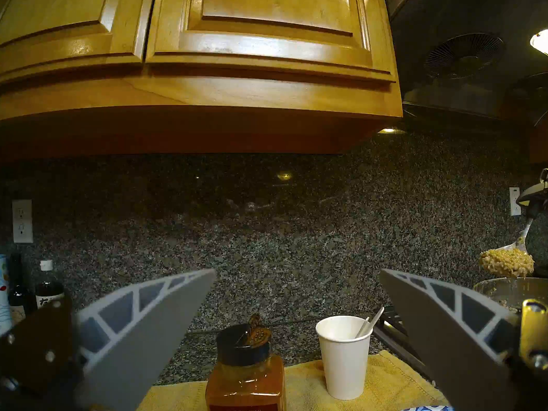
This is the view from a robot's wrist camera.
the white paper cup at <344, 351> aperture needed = 68mm
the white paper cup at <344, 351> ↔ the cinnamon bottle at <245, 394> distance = 176mm
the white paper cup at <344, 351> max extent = 126mm
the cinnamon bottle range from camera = 213mm
